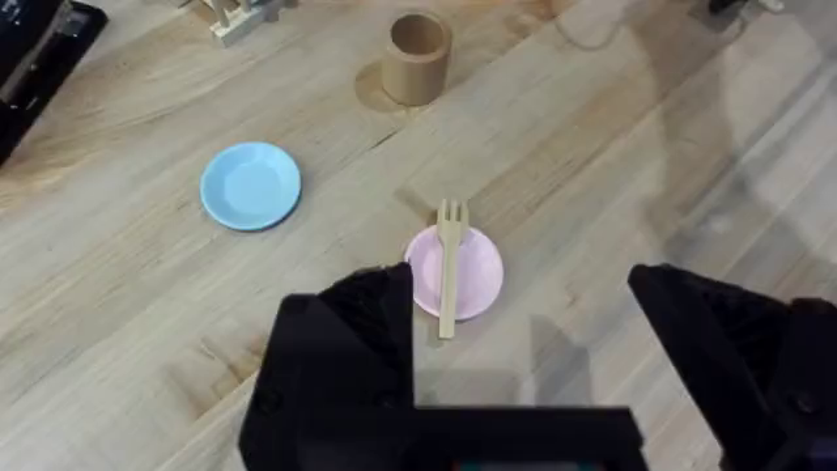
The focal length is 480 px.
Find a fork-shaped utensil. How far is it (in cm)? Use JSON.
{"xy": [449, 266], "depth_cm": 37.4}
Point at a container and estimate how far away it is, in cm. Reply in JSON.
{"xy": [417, 58], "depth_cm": 38.6}
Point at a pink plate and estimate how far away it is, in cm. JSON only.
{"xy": [478, 278], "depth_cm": 37.7}
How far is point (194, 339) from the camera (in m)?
0.35
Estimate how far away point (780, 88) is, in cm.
47.6
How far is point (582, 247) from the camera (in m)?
0.40
